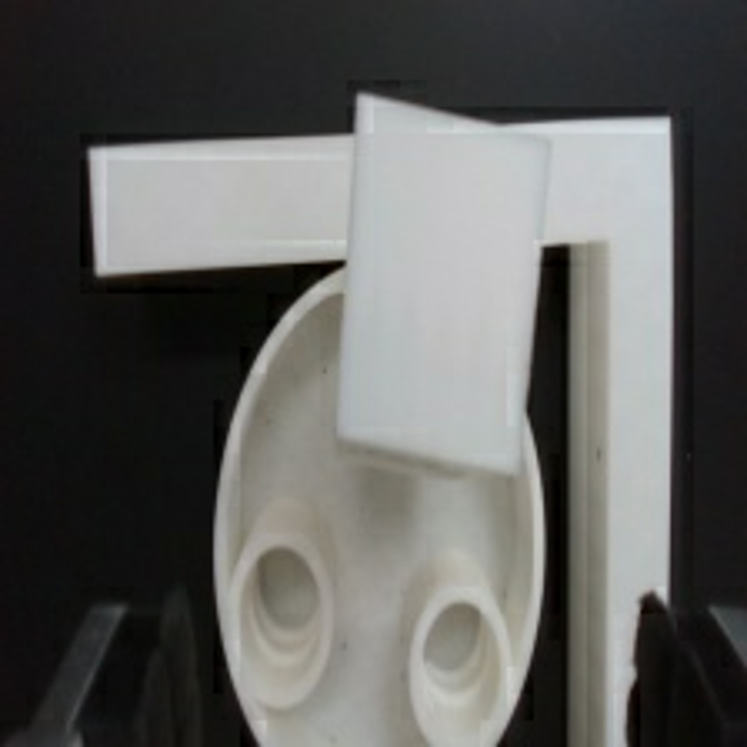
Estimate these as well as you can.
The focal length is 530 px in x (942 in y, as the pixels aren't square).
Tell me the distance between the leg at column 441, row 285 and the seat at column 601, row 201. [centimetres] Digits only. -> 8.4
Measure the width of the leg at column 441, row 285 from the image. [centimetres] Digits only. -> 3.4
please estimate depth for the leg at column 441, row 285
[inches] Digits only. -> 3.8
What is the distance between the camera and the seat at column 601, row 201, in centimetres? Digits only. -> 15.7
